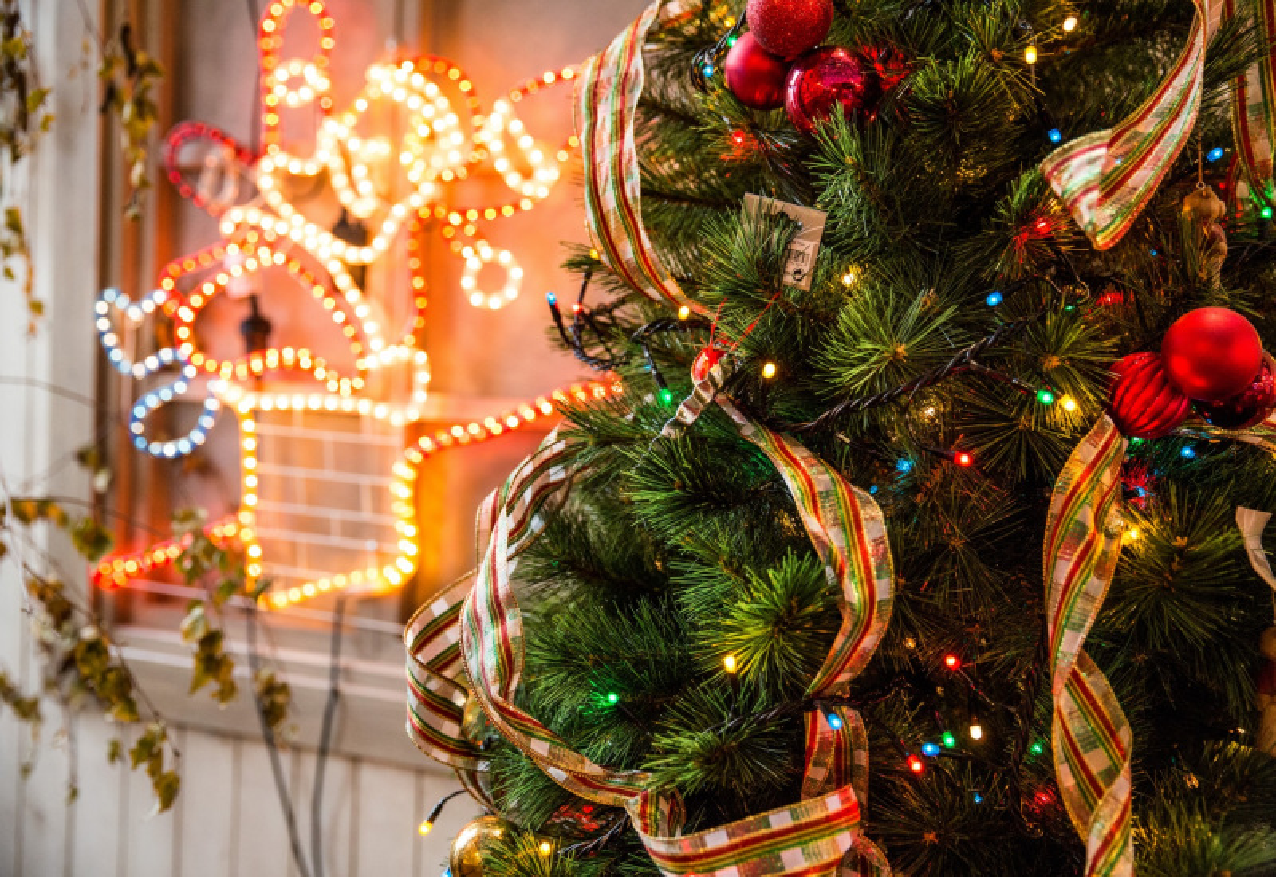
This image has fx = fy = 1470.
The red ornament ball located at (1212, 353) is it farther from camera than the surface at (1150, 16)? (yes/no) No.
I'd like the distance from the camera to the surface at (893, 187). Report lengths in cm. 96.4cm.
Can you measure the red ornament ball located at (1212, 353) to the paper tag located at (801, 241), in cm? 26.6cm.
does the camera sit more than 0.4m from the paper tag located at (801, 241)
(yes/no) Yes.
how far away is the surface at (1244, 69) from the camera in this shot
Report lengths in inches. 37.9in.
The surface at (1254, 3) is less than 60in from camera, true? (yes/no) Yes.
